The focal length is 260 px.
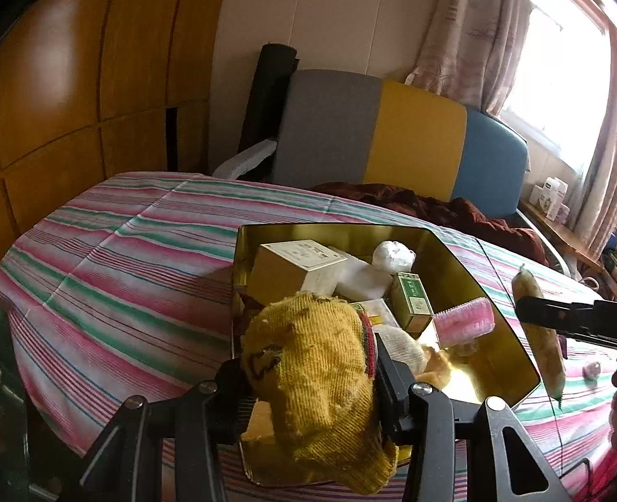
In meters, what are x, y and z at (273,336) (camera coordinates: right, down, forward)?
(-0.011, 0.027, 0.079)

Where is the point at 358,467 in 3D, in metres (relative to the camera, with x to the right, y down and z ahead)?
(0.016, 0.068, 0.059)

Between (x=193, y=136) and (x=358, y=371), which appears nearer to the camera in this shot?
(x=358, y=371)

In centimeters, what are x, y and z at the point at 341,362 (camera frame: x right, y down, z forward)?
(1.0, 3.4, 7.4)

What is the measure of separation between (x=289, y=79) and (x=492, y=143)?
93.8cm

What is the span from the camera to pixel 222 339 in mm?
228

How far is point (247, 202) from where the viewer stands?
0.471m

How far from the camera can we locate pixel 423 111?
852 millimetres

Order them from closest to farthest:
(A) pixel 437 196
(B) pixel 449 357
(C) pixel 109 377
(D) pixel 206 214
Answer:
(C) pixel 109 377 → (B) pixel 449 357 → (D) pixel 206 214 → (A) pixel 437 196

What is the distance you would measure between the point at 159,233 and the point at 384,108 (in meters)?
0.917

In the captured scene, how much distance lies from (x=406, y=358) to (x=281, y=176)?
97.5cm

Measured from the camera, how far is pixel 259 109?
1013 mm

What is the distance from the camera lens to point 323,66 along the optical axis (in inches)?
39.96

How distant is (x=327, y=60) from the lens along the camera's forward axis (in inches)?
39.19

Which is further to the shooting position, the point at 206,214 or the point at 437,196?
the point at 437,196

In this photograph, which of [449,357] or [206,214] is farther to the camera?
[206,214]

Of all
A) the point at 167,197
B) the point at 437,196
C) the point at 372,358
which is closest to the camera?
the point at 372,358

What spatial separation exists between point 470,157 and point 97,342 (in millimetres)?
1227

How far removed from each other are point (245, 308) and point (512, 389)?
297 mm

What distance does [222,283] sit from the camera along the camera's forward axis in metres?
0.291

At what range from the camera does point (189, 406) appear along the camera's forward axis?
0.062 meters

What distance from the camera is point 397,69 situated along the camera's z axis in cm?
96.1

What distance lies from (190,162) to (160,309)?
115.7 centimetres
